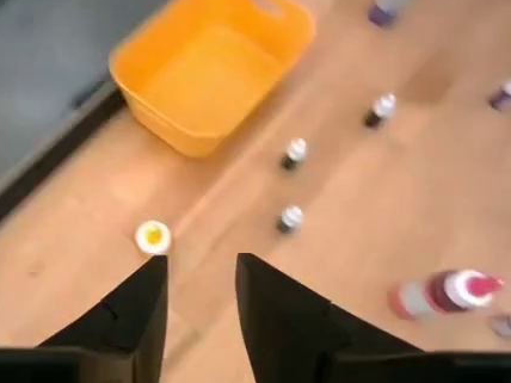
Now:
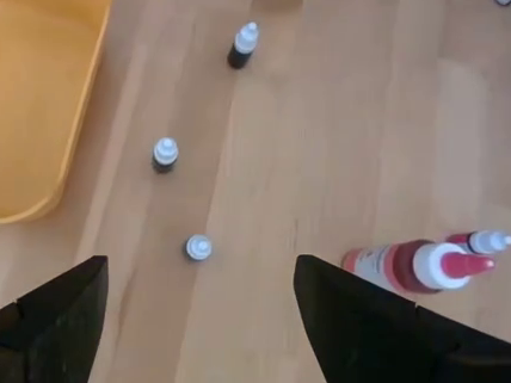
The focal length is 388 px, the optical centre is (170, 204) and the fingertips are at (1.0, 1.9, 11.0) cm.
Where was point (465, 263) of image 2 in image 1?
[483, 283]
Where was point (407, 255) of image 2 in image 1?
[443, 280]
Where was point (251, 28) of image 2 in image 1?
[390, 98]
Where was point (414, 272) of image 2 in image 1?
[446, 293]
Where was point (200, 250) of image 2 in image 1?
[294, 216]
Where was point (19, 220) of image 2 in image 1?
[196, 141]
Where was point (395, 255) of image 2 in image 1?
[431, 282]
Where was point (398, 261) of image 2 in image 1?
[433, 286]
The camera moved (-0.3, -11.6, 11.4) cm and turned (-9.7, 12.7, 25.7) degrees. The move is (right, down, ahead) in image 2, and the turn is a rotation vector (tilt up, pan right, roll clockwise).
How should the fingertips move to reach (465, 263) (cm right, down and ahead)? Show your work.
In image 1: (483, 283)
Lens distortion: small
With the camera's turn undone = (483, 283) rotated by (9.7, -12.7, -25.7) degrees = (354, 105)
Parallax in y = 105 - 263 = -158 px
Pixels from centre = 105 - 204 = -99 px
Depth = (focal length · move down - pixels from centre · move ahead) / parallax = (388 · (-11.6) - (-99) · 11.4) / (-158) = (-4500.8 - (-1128.6)) / (-158) = -3372.2 / (-158) = 21.3 cm
Right of the camera ≈ 16.4 cm
Down from the camera ≈ 3.2 cm
From the fingertips = (right, down, depth) - fingertips = (16.4, 3.2, 21.3) - (1.0, 1.9, 11.0) = (15.4, 1.3, 10.3) cm
Would closing now pinch that exact spot? no
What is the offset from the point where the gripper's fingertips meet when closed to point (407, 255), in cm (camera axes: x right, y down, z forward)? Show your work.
In image 1: (443, 280)
Lens distortion: small
With the camera's turn undone = (443, 280) rotated by (9.7, -12.7, -25.7) degrees = (325, 117)
Parallax in y = 117 - 255 = -138 px
Pixels from centre = 117 - 204 = -87 px
Depth = (focal length · move down - pixels from centre · move ahead) / parallax = (388 · (-11.6) - (-87) · 11.4) / (-138) = (-4500.8 - (-991.8)) / (-138) = -3509 / (-138) = 25.4 cm
Right of the camera ≈ 15.7 cm
Down from the camera ≈ 3.4 cm
From the fingertips = (right, down, depth) - fingertips = (15.7, 3.4, 25.4) - (1.0, 1.9, 11.0) = (14.7, 1.5, 14.4) cm
Would closing now pinch that exact spot? no
